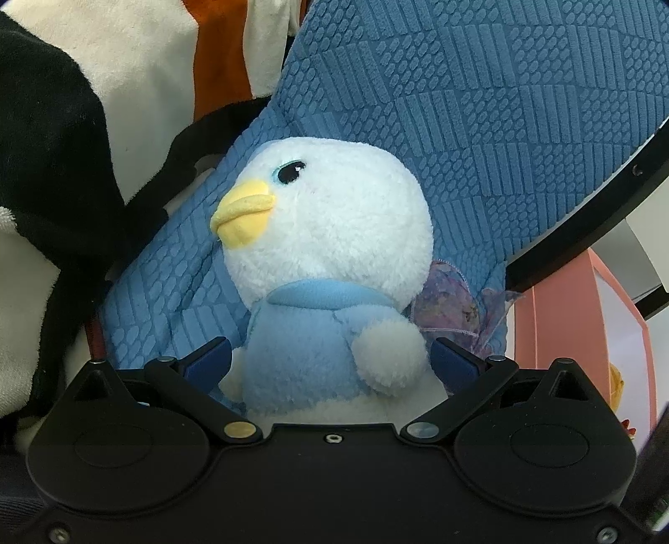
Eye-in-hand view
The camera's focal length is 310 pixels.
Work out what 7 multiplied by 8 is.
7 multiplied by 8 is 56.

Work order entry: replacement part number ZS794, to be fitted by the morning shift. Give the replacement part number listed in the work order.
ZS794

Order pixel <585, 179> and pixel <227, 43> by distance to the camera: which is closest? Answer in a sentence.
Between pixel <585, 179> and pixel <227, 43>, the one that comes first in depth is pixel <227, 43>.

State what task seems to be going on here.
The gripper seems to be picking up or putting down a soft toy.

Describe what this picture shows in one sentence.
A white plush bird with a yellow beak and a light blue outfit sits against quilted blue fabric, with a black gripper in front of it.

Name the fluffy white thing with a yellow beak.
A plush bird toy

